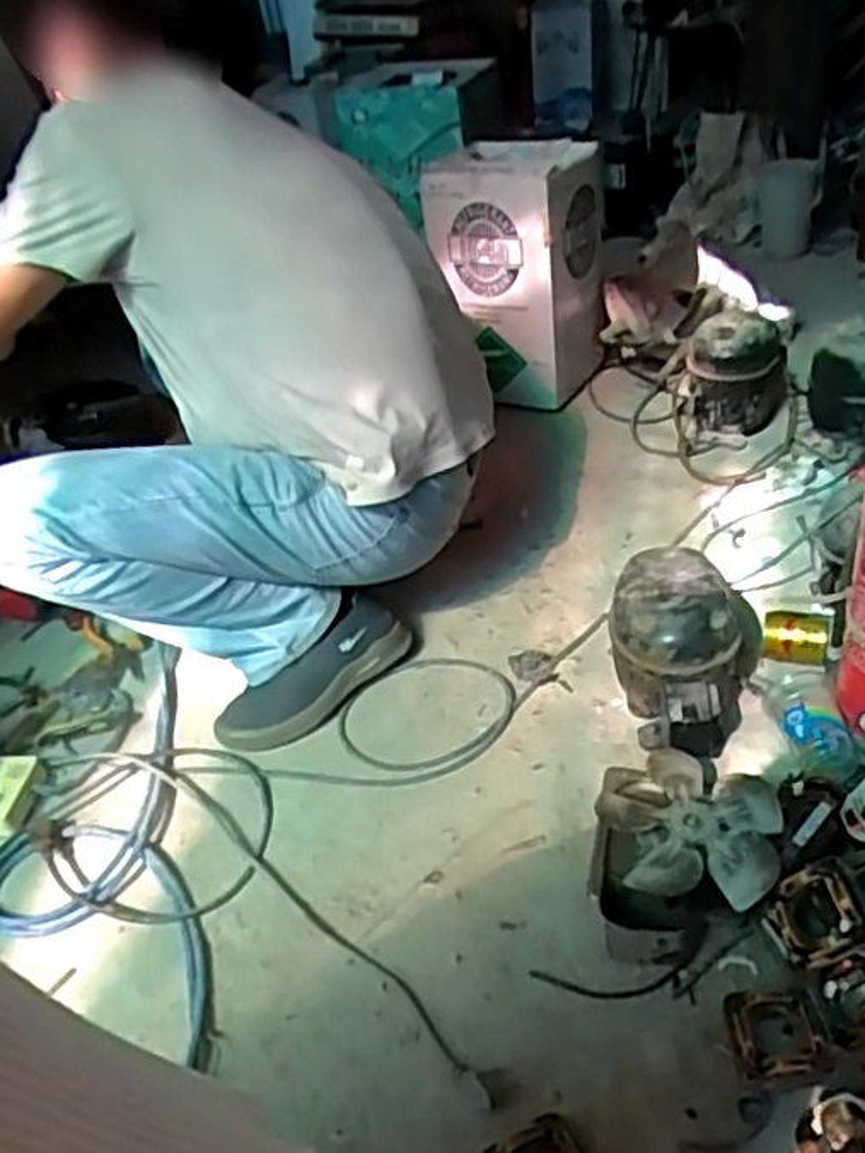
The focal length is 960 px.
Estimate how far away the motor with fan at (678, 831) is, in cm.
98.9
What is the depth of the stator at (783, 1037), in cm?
85.1
